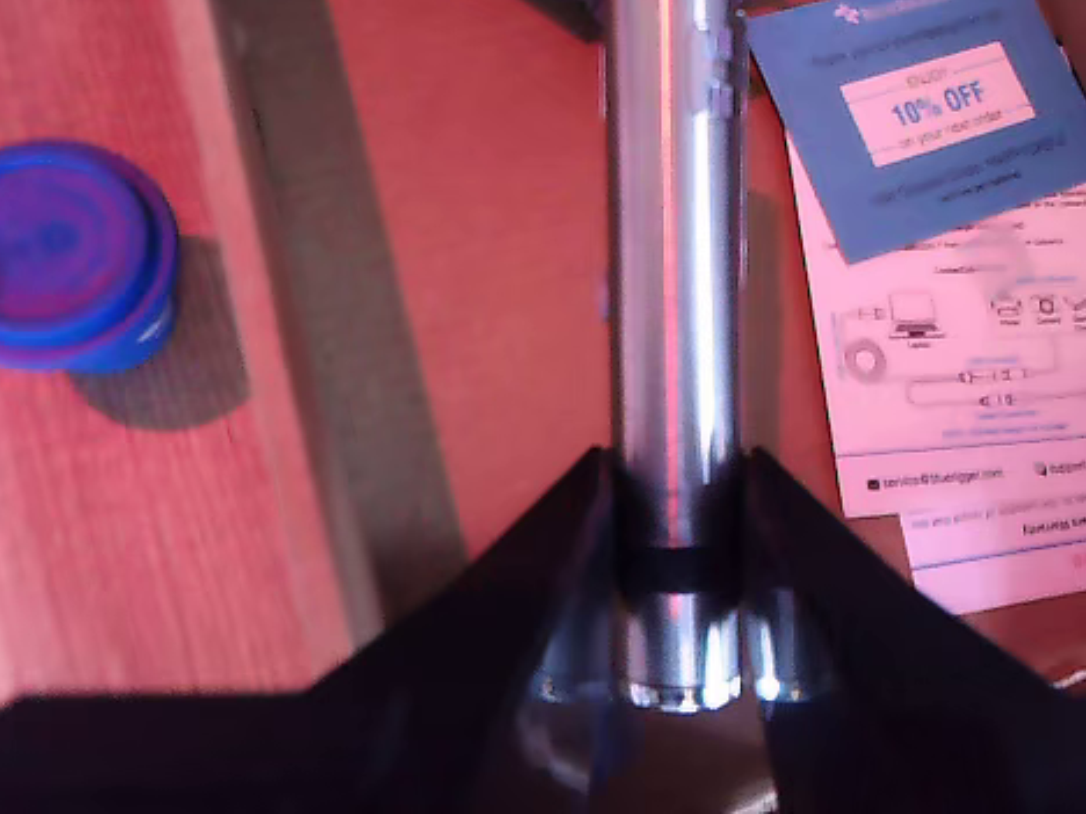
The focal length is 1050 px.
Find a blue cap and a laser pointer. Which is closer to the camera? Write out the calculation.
Blue cap: pixel (42, 258), depth ≈ 16.5 cm
Laser pointer: pixel (674, 168), depth ≈ 12.6 cm
Comparison: 12.6 < 16.5
Closer: laser pointer
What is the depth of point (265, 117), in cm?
22.4
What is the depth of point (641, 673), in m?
0.12
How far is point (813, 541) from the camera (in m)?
0.10
